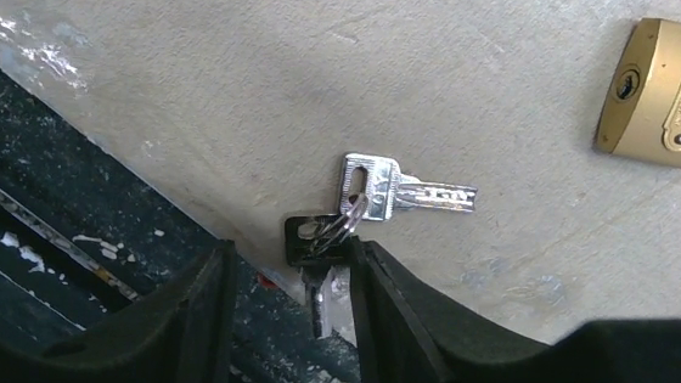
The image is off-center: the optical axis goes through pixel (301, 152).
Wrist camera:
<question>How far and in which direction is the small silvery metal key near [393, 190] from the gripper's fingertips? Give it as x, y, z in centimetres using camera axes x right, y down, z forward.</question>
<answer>2.8, -1.5, 0.1</answer>
